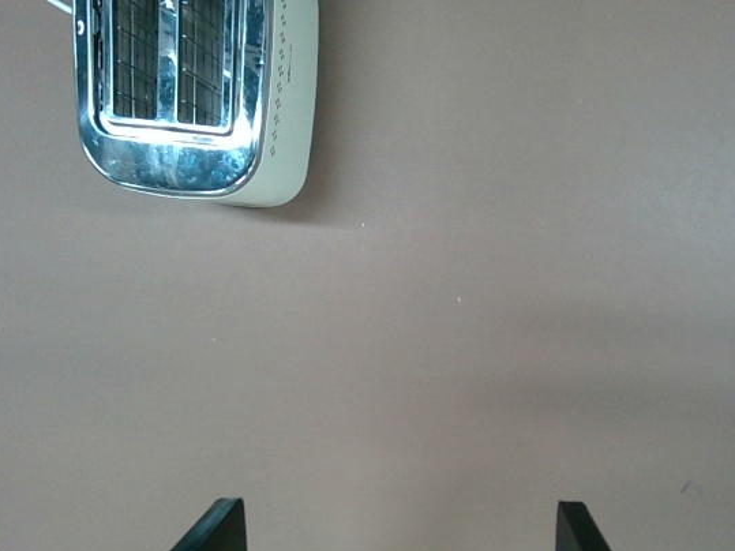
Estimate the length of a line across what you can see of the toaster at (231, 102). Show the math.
Actual span ≈ 20.8 cm
Opposite edges: (78, 102), (314, 102)
Span in the image = 314 − 78 = 236 px
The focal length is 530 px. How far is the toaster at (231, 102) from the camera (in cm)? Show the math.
Depth = focal length × actual span / span in the image = 530 × 20.8 / 236 = 46.7 cm
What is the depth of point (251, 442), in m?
0.660
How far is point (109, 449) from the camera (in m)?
0.665
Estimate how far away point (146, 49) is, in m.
0.450
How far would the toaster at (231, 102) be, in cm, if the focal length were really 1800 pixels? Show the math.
Depth = focal length × actual span / span in the image = 1800 × 20.8 / 236 = 158.6 cm
